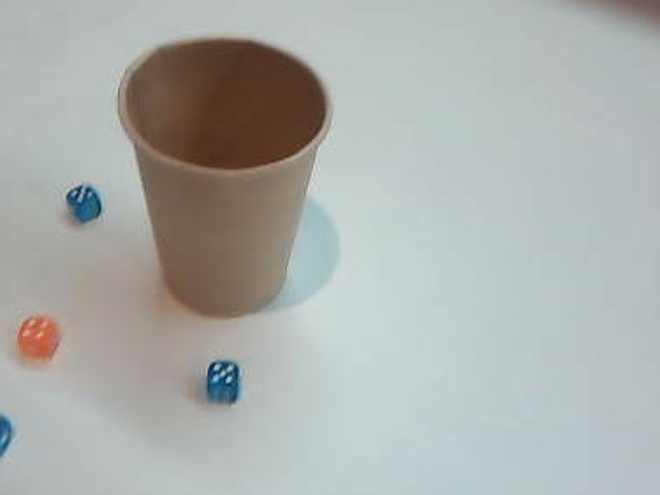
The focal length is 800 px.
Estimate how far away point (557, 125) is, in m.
0.42
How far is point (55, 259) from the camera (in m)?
0.34
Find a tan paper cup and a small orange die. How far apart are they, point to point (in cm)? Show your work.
Tan paper cup: at (224, 117), depth ≈ 31.6 cm
Small orange die: at (41, 332), depth ≈ 30.1 cm
Difference in the image plane ≈ 10.7 cm
Depth difference = 31.6 - 30.1 = 1.5 cm
Distance = √(difference in the image plane² + depth difference²) = √(10.7² + 1.5²) = 10.8 cm
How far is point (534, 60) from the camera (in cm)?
45.7
